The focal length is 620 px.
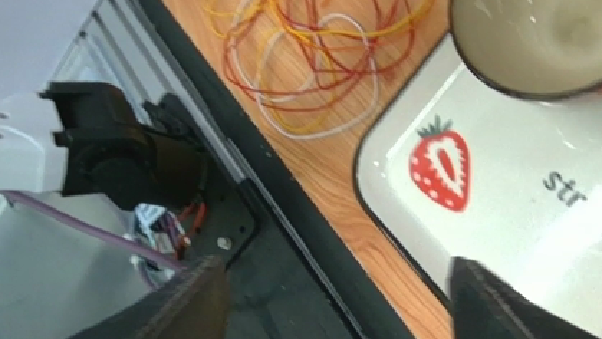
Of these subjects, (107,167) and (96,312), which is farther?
(96,312)

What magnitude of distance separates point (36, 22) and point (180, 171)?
341mm

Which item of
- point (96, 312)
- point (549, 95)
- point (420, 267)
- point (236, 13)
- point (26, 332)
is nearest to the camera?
point (549, 95)

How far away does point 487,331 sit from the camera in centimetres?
10.4

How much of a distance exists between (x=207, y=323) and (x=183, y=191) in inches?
17.46

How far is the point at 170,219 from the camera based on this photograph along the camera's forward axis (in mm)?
605

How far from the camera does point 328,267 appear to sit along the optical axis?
0.494 metres

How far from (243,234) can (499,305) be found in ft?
1.448

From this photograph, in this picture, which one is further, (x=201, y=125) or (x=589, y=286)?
(x=201, y=125)

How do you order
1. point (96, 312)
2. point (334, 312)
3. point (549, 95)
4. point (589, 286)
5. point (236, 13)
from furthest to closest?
1. point (96, 312)
2. point (236, 13)
3. point (334, 312)
4. point (589, 286)
5. point (549, 95)

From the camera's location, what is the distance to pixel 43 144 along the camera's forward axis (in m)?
0.452

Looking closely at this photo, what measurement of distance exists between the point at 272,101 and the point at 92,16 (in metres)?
0.349

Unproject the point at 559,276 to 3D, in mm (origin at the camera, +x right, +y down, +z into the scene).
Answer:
(157, 65, 364)

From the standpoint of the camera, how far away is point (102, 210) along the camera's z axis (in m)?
0.689

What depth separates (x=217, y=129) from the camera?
614mm

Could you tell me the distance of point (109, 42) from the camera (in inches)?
29.42

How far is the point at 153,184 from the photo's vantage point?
0.525m

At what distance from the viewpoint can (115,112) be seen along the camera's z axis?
496mm

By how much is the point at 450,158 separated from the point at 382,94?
8.2 centimetres

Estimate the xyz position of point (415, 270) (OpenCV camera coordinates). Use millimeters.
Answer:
(79, 69, 415)

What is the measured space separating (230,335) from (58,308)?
28.2cm

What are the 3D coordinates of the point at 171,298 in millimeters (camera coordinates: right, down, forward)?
(-23, 23, 112)

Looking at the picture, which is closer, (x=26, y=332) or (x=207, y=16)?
(x=207, y=16)
